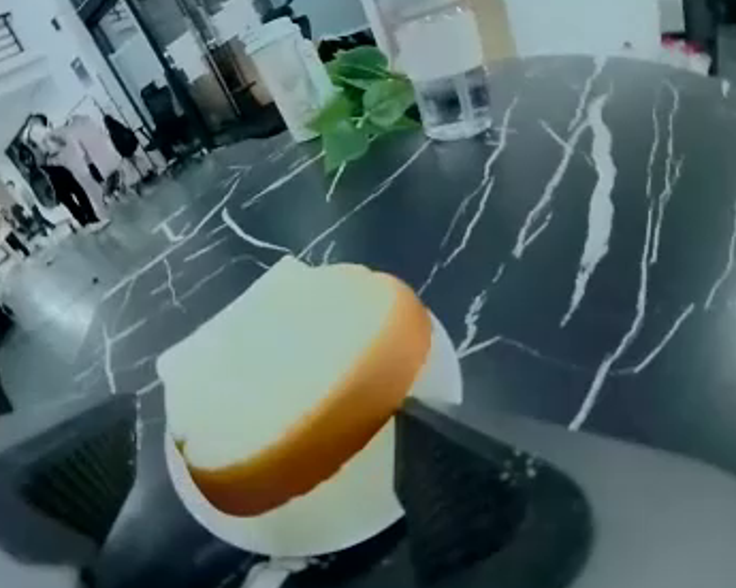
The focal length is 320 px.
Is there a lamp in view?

no

Distance from camera: which is greater, the plate seen at x=308, y=529 or the spot at x=419, y=190? Write 'NOT_FOUND' for anything that's not in the picture.

spot at x=419, y=190

